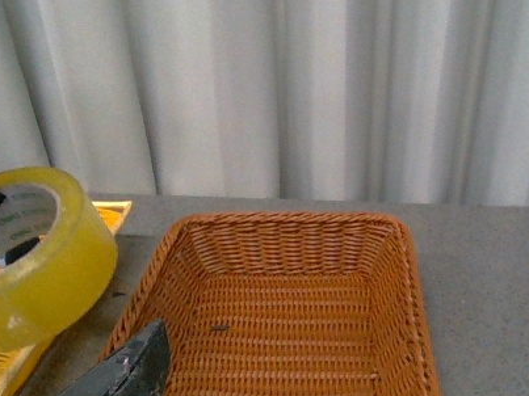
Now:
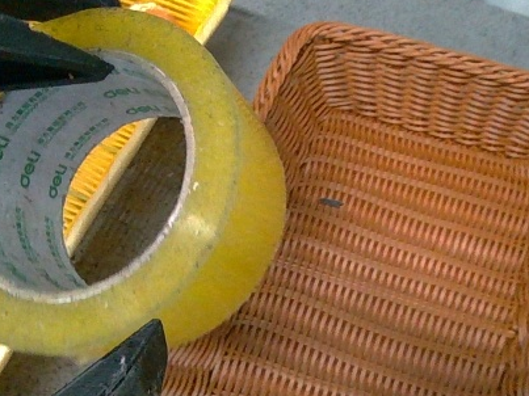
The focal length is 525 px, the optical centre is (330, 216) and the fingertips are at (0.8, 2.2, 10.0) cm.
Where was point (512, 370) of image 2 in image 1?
out of view
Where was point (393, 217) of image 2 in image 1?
[268, 326]
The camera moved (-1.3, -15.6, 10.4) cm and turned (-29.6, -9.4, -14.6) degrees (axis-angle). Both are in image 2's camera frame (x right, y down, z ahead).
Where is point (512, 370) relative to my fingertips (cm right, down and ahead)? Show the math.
Match in image 1: out of view, so can't triangulate
Depth by eye ≈ 31.7 cm
Right of the camera ≈ 11.1 cm
Down from the camera ≈ 9.4 cm
Offset = (right, down, depth) - fingertips = (11.1, 9.4, 31.7) - (0.8, 2.2, 10.0) = (10.3, 7.2, 21.7) cm
Between the fingers? no
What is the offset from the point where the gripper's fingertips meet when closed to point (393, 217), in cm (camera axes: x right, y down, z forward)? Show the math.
Match in image 1: (268, 326)
Lens distortion: small
Corrected for the turn = (268, 326) rotated by (29.6, 9.4, 14.6) degrees = (364, 42)
Disparity in y = 42 - 217 = -175 px
Pixels from centre = 42 - 216 = -174 px
Depth = (focal length * move down - pixels from centre * move ahead) / disparity = (525 * (-15.6) - (-174) * 10.4) / (-175) = (-8190 - (-1809.6)) / (-175) = -6380.4 / (-175) = 36.5 cm
Right of the camera = (x - centre x) * depth / focal length = (393 - 330) * 36.5 / 525 = 4.4 cm
Down from the camera = (y - centre y) * depth / focal length = (217 - 216) * 36.5 / 525 = 0.1 cm
Offset = (right, down, depth) - fingertips = (4.4, 0.1, 36.5) - (0.8, 2.2, 10.0) = (3.6, -2.1, 26.5) cm
Between the fingers? no
